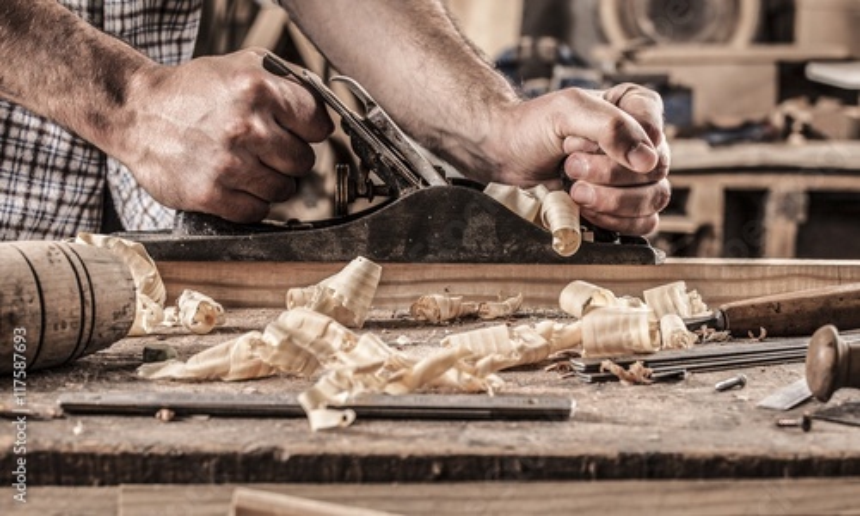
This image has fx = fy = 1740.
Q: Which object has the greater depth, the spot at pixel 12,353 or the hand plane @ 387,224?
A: hand plane @ 387,224
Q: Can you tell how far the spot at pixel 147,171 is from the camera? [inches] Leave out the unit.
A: 42.7
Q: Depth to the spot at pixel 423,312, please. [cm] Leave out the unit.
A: 98.3
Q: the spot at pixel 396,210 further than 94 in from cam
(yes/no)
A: No.
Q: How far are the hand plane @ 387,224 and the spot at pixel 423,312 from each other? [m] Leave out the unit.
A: 0.118
